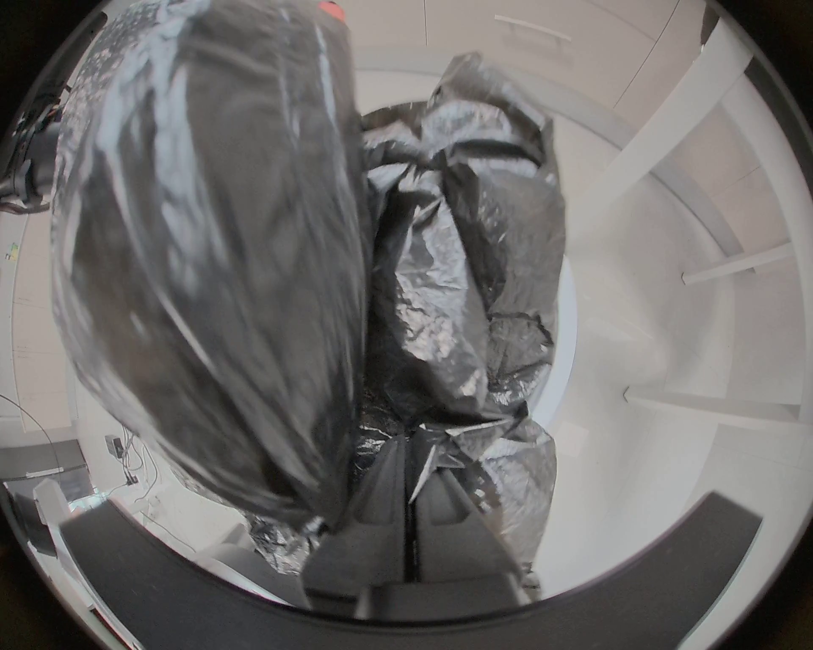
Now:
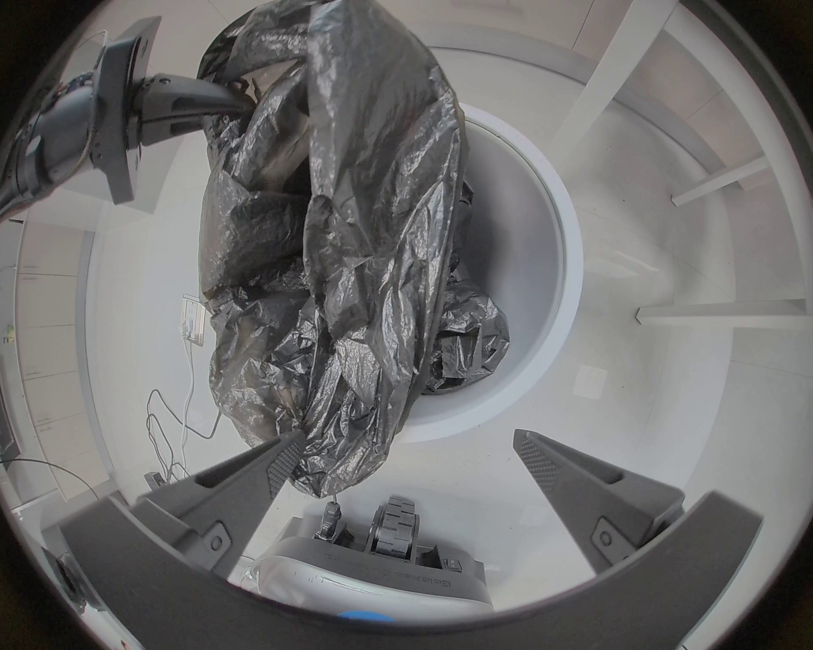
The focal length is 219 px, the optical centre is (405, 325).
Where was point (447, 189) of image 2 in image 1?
moved
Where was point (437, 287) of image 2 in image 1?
moved
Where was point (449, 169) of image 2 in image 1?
moved
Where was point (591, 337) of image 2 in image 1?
[574, 408]
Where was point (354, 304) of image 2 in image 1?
moved
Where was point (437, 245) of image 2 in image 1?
moved
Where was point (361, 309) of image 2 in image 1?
moved
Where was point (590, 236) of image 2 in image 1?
[592, 305]
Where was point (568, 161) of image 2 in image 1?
[585, 225]
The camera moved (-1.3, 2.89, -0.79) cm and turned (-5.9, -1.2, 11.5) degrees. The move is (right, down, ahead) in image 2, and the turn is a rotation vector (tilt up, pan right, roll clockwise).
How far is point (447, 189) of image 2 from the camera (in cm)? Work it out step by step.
Match in image 1: it moved, so can't triangulate
Depth ≈ 7.2 cm
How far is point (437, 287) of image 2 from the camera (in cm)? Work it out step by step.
Match in image 1: it moved, so can't triangulate
Depth ≈ 8.0 cm
